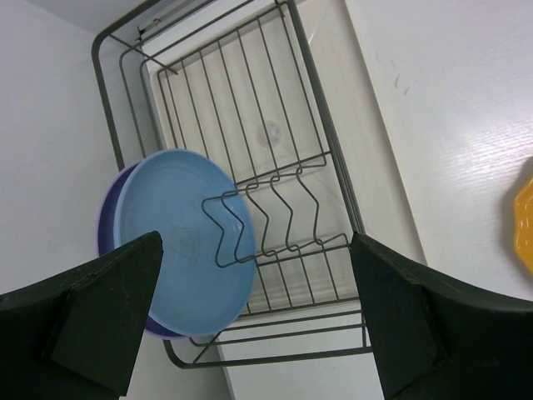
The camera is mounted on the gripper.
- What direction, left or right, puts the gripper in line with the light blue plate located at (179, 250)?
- That's left.
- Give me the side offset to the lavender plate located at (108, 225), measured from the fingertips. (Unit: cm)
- Probably 13.3 cm left.
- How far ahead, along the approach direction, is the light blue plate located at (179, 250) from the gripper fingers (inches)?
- Estimated 4.0 in.
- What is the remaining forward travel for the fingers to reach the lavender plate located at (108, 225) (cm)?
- 8.5 cm from the fingertips.
